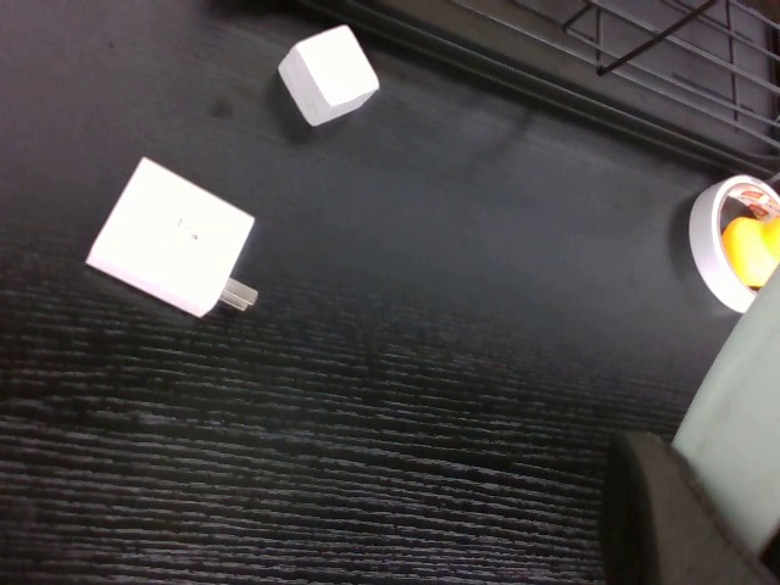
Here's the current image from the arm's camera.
The estimated width of the white cube at pixel x=327, y=74 is 1.8 inches.
